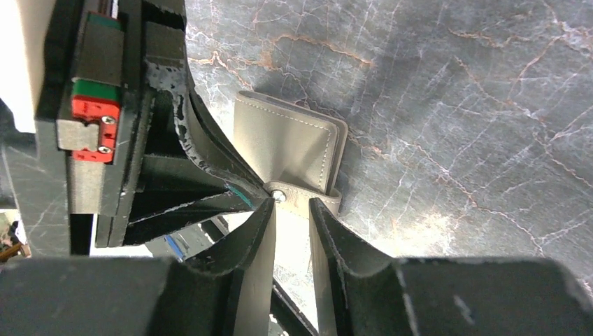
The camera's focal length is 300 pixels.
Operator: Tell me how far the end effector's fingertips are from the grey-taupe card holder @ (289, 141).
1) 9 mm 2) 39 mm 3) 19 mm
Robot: 2)
